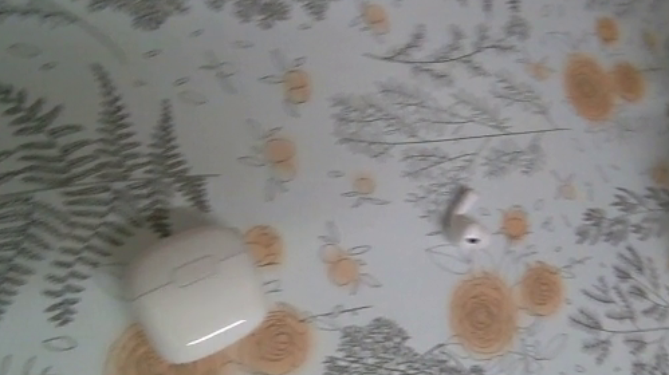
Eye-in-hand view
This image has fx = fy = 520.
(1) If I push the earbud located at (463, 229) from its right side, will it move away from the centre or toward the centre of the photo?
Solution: toward the centre
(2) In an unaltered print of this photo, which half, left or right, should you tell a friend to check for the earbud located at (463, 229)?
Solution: right
